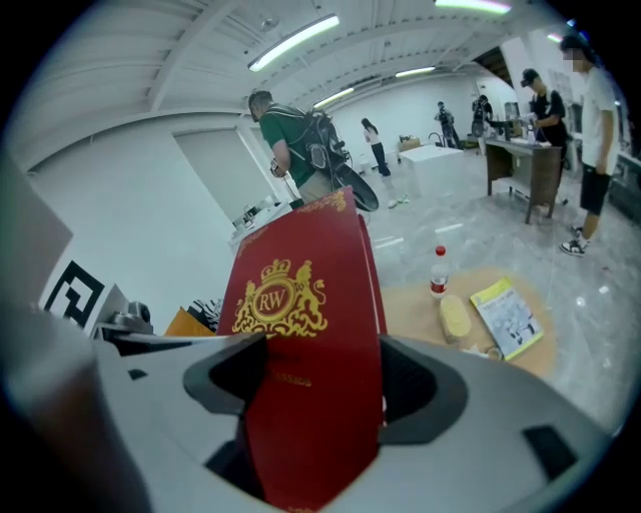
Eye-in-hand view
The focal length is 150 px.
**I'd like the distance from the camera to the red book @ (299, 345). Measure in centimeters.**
10.2 cm

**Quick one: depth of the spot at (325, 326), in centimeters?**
10.1 cm

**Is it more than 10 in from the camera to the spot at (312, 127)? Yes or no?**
Yes

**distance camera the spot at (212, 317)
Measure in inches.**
45.7 in

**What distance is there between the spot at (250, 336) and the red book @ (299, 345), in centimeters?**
3.6 cm

